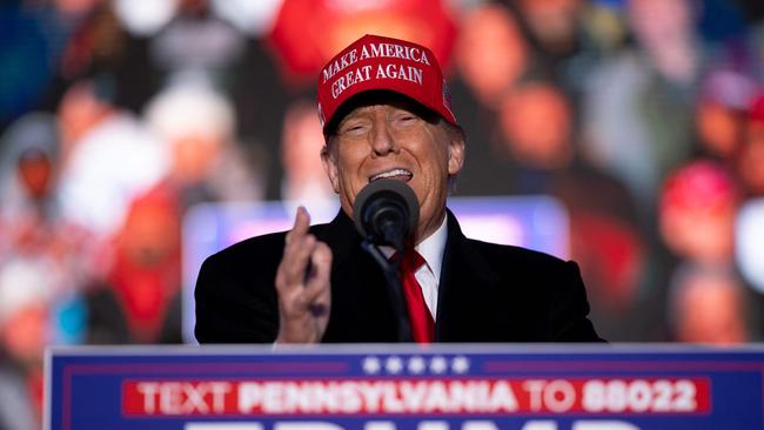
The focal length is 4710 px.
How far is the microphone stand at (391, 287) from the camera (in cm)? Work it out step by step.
Edge pixels: (372, 243), (409, 342)
True size parallel to the image plane ≈ 11.2 cm
Apparent size = √((409 - 372)² + (342 - 243)²) = 106 px
Depth = focal length · true size / apparent size = 4710 · 11.2 / 106 = 497.7 cm
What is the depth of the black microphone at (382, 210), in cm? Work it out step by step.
Edge pixels: (397, 180), (397, 251)
True size parallel to the image plane ≈ 7.7 cm
Apparent size = 251 - 180 = 71 px
Depth = focal length · true size / apparent size = 4710 · 7.7 / 71 = 510.8 cm
